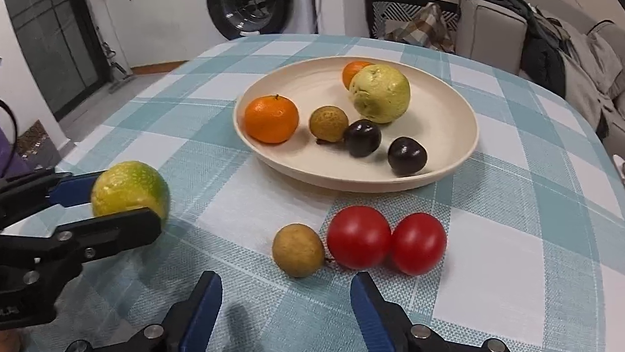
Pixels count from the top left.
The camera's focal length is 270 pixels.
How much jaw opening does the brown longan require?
Approx. 2.4 cm
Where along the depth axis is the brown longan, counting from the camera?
Approx. 12.5 cm
